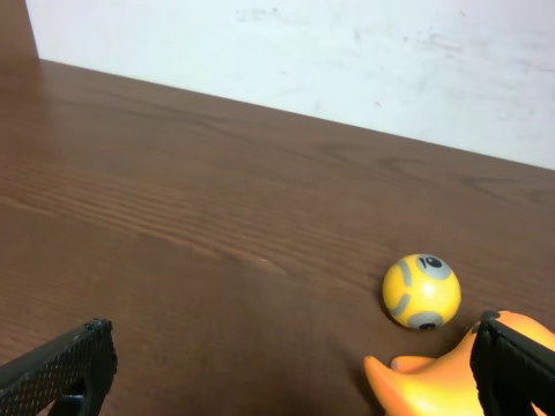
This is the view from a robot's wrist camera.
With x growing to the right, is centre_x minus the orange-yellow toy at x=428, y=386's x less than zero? Yes.
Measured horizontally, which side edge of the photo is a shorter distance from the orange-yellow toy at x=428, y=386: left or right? Right.
